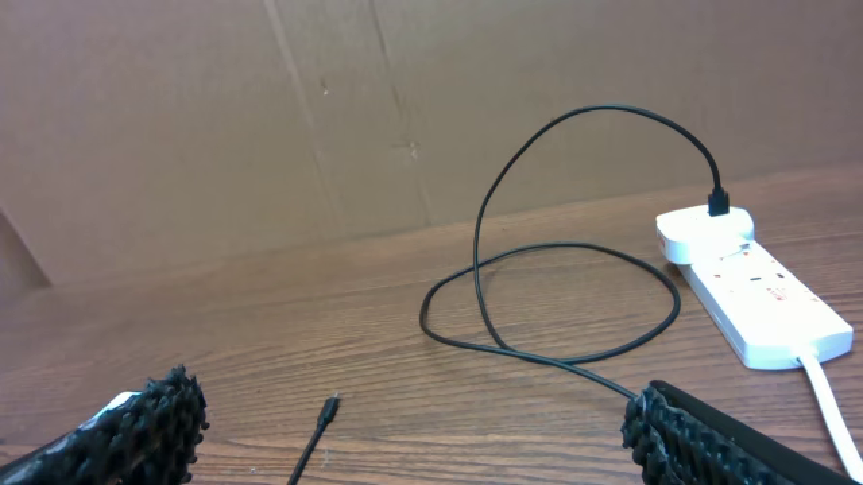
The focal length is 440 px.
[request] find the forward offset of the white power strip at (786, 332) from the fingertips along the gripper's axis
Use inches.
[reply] 6.4
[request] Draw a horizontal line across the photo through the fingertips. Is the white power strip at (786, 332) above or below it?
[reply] above
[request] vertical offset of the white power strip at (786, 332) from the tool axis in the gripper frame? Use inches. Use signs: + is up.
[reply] -4.0
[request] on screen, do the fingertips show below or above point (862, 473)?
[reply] above
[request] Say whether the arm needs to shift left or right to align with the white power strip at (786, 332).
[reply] right
